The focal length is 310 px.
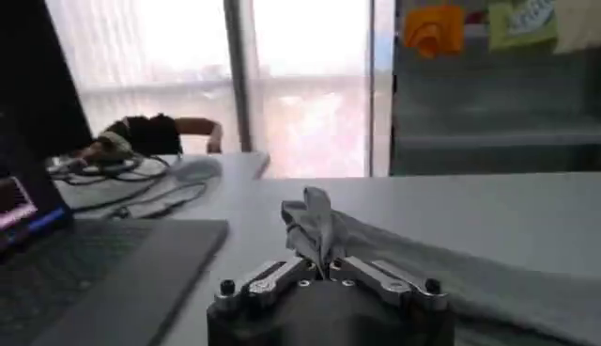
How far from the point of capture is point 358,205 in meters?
0.495

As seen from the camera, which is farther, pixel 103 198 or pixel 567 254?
pixel 103 198

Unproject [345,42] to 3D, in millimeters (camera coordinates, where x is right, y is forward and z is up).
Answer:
(221, 1567, 680)

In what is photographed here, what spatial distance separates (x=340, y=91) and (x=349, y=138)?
10.28 inches

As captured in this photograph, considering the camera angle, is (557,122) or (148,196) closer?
(148,196)

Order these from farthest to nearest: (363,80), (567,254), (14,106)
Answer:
(363,80) → (14,106) → (567,254)

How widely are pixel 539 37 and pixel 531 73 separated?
471 millimetres

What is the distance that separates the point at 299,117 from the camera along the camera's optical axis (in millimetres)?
1740

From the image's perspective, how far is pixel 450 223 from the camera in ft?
1.398

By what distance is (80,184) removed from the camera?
62.9cm

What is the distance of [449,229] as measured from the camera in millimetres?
411

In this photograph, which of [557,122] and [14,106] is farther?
[557,122]

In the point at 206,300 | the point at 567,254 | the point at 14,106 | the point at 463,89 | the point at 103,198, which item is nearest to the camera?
the point at 206,300

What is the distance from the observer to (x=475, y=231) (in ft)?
1.319

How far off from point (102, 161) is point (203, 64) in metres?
1.157

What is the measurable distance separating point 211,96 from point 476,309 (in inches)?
69.78

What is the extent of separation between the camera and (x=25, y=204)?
41.1 centimetres

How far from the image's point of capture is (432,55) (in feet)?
3.318

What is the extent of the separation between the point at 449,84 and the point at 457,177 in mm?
987

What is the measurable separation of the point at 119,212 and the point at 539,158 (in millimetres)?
1689

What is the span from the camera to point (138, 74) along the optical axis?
1816 mm

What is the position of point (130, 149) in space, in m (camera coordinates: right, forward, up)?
(-0.834, 1.507, 0.132)

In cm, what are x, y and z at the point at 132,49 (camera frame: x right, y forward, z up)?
(-97.1, 176.9, 73.3)
